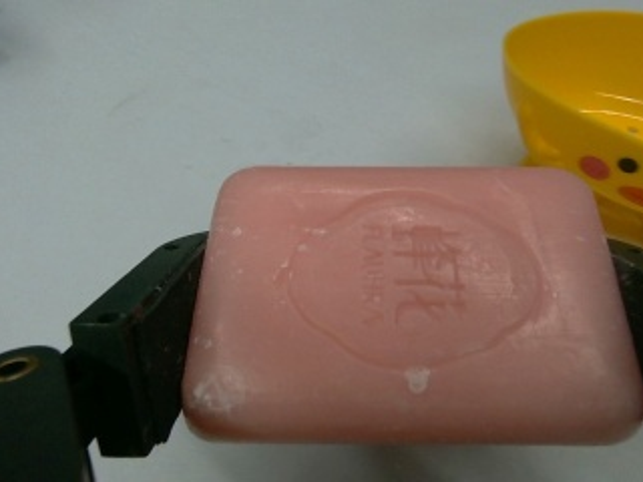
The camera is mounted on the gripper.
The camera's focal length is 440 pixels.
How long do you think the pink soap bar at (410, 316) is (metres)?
In real life, the pink soap bar at (410, 316) is about 0.074 m long.
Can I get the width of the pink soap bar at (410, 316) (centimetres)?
From the image, the width of the pink soap bar at (410, 316) is estimated at 4.9 cm.
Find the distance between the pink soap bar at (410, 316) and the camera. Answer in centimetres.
The depth of the pink soap bar at (410, 316) is 7.3 cm.
